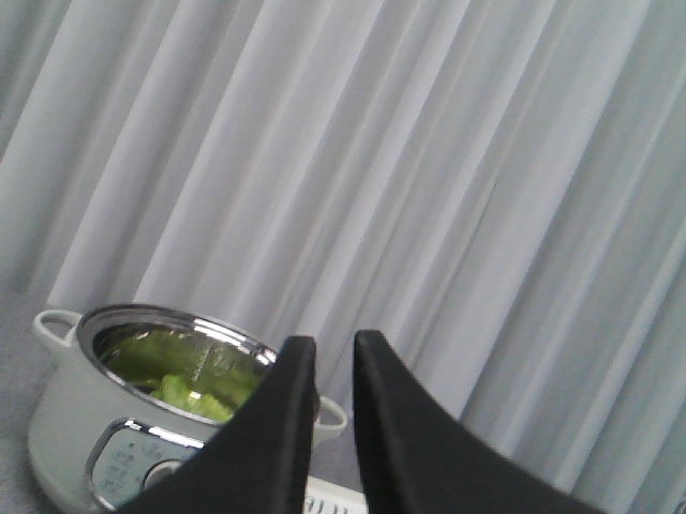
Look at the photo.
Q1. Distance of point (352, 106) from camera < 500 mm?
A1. no

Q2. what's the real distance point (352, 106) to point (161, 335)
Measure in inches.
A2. 18.4 in

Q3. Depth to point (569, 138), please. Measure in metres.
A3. 0.857 m

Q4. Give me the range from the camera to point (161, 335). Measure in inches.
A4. 22.2 in

